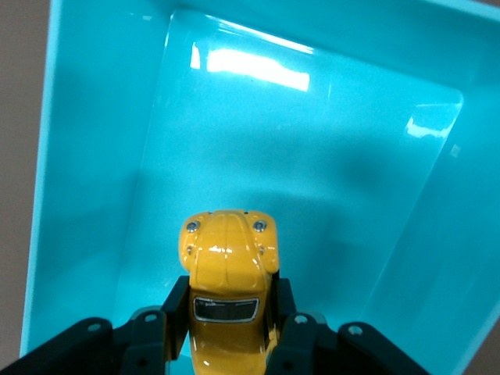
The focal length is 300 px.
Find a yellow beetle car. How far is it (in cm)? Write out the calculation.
Position in the image: (228, 248)
Endpoints: (189, 292), (269, 291)
Size in the image = sqrt((269 - 189)^2 + (292 - 291)^2) = 80 px
True size ≈ 3.5 cm
Distance = focal length * true size / size in the image = 300 * 3.5 / 80 = 13.1 cm
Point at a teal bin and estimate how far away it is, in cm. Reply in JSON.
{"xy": [342, 119], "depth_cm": 22.7}
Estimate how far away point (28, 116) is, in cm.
25.0
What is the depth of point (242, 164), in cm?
24.5
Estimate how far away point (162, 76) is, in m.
0.233
